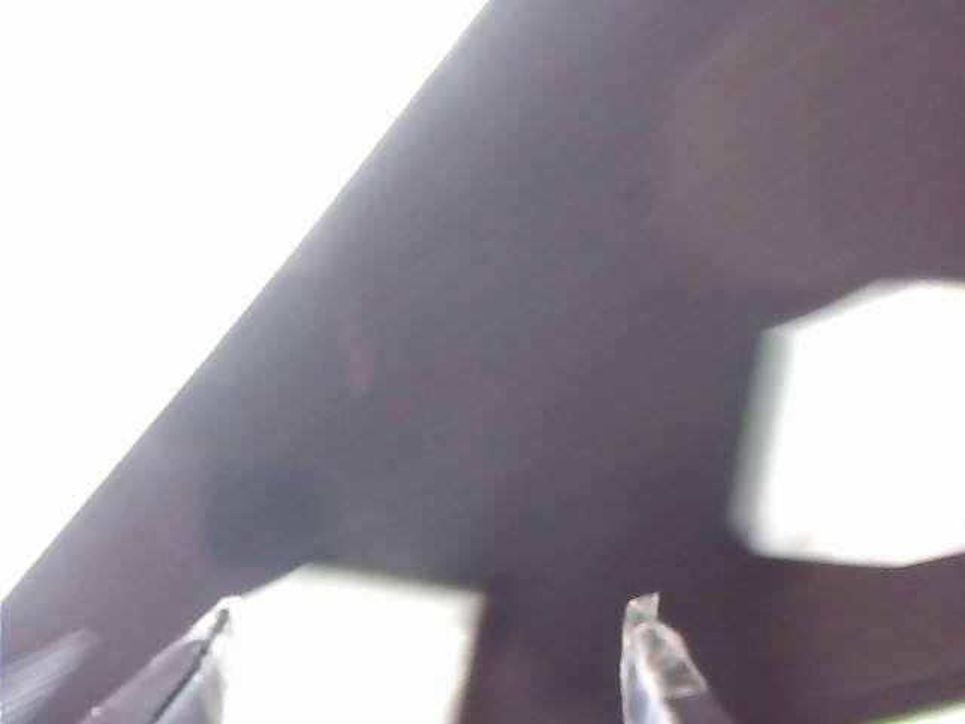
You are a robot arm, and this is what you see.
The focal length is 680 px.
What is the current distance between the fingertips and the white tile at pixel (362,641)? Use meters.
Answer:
Right now, the white tile at pixel (362,641) is 0.075 m from the gripper tips.
